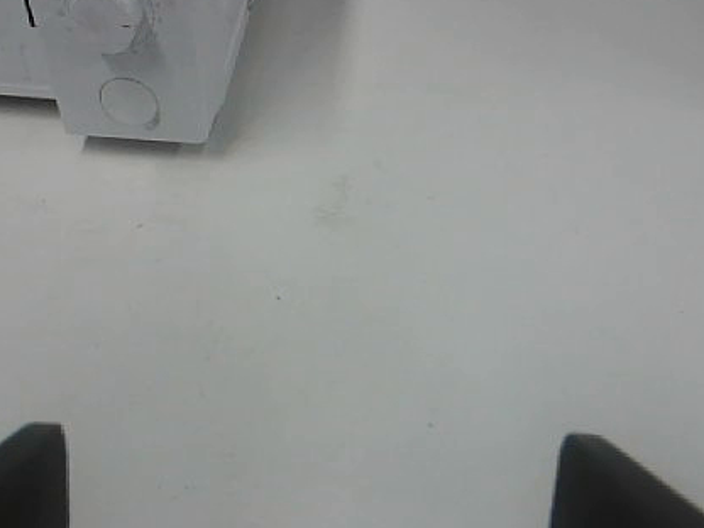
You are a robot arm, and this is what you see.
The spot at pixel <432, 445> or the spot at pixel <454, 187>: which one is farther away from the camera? The spot at pixel <454, 187>
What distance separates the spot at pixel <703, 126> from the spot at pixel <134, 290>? Roughly 38.3 cm
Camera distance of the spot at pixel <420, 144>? Roughly 55.2 cm
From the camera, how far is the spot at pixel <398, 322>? Roughly 45.1 cm
